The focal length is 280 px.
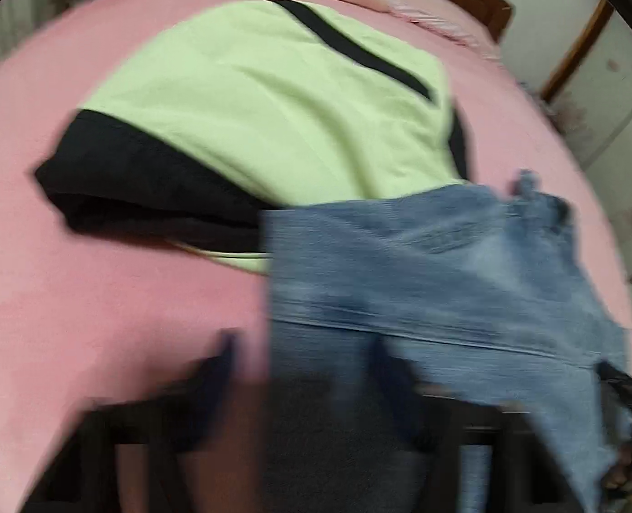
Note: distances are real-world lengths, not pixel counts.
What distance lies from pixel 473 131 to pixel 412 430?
398mm

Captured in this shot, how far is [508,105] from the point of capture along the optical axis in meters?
0.530

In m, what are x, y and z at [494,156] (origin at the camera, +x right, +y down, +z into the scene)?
(0.242, -0.136, 0.308)

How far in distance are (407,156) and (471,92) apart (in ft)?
1.576

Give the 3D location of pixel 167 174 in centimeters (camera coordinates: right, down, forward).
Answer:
(-6.1, -3.4, 10.2)

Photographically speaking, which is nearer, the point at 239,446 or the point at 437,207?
the point at 239,446

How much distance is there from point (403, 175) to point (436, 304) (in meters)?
0.075

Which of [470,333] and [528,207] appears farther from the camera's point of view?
[528,207]

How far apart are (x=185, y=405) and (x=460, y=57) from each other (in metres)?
1.049

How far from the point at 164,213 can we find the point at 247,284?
5.3cm

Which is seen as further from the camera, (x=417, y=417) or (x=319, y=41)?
(x=319, y=41)

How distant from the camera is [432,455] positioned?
48mm

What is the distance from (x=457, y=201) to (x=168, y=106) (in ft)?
0.505

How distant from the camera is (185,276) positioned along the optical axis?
128 mm

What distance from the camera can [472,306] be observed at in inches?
5.17

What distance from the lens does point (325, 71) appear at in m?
0.192

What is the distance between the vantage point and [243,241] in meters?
0.130

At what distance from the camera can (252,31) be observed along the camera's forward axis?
19.1 centimetres

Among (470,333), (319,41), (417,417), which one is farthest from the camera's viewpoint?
(319,41)

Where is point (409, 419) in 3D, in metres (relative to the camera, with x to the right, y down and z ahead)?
(0.026, 0.044, 0.065)

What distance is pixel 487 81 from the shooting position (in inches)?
23.46

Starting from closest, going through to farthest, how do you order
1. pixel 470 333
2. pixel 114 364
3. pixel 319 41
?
pixel 114 364
pixel 470 333
pixel 319 41

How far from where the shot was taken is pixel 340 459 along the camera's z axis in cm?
9.9
